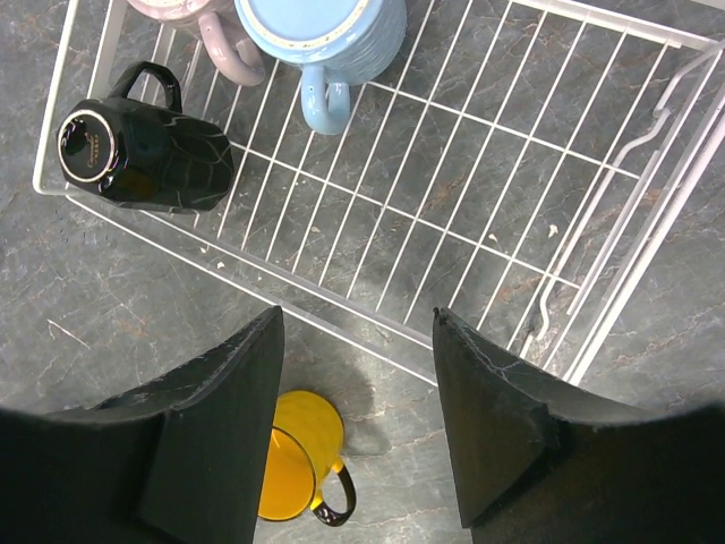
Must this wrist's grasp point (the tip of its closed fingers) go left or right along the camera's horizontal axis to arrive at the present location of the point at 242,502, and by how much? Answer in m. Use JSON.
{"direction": "left", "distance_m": 0.025}

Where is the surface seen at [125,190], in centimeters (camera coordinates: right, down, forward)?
(-16.2, -5.6, 29.9)

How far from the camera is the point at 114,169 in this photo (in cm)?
28.4

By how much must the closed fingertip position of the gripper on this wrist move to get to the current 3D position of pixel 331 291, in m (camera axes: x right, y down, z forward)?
(-0.027, 0.001, 0.271)

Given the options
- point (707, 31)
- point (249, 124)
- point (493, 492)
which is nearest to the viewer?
point (493, 492)

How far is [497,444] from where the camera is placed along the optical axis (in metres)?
0.083

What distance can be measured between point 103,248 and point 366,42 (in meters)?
0.382

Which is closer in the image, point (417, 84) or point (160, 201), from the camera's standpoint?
point (160, 201)

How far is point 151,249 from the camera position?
18.64 inches

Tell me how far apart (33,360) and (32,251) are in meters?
0.138

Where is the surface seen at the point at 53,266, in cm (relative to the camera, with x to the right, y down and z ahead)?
(-36.3, -0.8, 51.5)

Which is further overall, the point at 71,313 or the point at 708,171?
the point at 71,313

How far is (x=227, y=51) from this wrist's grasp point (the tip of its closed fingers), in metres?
0.242

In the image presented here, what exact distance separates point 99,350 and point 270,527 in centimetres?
28.0

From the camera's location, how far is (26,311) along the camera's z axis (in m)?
0.537

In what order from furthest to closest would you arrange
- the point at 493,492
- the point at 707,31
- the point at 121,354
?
the point at 121,354 > the point at 707,31 > the point at 493,492

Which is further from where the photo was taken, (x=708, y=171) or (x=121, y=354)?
(x=121, y=354)

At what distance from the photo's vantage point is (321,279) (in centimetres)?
42.1

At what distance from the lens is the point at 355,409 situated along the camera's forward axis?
1.409 ft

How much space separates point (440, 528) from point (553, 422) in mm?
426

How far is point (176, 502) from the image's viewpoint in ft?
0.217

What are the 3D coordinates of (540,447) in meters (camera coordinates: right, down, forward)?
(0.026, 0.025, 0.063)

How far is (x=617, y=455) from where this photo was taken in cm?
4.8

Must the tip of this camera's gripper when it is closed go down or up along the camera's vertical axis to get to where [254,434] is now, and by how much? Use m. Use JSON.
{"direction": "down", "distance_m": 0.023}

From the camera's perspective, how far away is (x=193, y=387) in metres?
0.083

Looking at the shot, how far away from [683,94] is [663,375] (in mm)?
216

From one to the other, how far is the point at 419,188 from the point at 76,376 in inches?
18.22
